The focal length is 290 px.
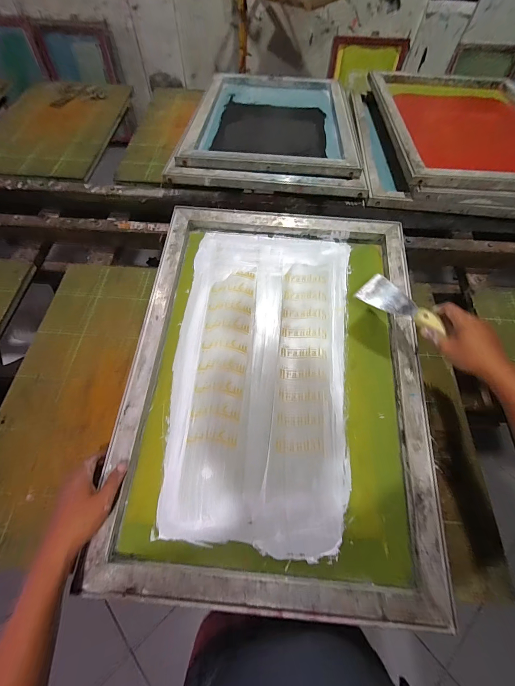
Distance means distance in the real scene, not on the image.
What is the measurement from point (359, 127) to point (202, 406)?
98.5 cm

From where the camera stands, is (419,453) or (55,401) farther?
(55,401)

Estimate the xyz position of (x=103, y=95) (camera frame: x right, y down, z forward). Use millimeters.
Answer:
(-567, -915, 1075)

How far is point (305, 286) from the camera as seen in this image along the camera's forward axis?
0.620 meters

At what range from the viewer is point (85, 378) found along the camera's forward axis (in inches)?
22.49

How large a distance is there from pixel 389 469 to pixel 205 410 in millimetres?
323

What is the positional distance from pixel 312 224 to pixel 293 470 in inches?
20.25

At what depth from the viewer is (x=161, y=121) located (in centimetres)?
100.5

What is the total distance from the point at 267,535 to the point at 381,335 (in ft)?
1.344

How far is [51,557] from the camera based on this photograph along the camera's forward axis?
0.343 metres

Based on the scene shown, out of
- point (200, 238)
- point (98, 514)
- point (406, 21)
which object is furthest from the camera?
point (406, 21)

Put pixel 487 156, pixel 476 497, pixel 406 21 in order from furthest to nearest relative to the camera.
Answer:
1. pixel 406 21
2. pixel 487 156
3. pixel 476 497

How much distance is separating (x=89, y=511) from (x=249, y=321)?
0.391 meters

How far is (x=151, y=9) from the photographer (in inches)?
71.31

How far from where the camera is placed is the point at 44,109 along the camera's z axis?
3.334 ft

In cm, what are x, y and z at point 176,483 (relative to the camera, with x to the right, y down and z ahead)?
(-13.1, 22.6, 46.9)

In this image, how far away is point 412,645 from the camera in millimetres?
1002

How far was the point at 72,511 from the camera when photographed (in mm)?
380

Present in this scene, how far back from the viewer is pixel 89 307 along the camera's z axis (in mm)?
645

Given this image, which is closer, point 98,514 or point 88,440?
point 98,514

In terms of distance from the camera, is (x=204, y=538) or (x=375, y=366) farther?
(x=375, y=366)

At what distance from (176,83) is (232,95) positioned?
1.511 metres

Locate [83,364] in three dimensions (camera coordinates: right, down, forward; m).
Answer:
(-0.348, 0.043, 0.584)
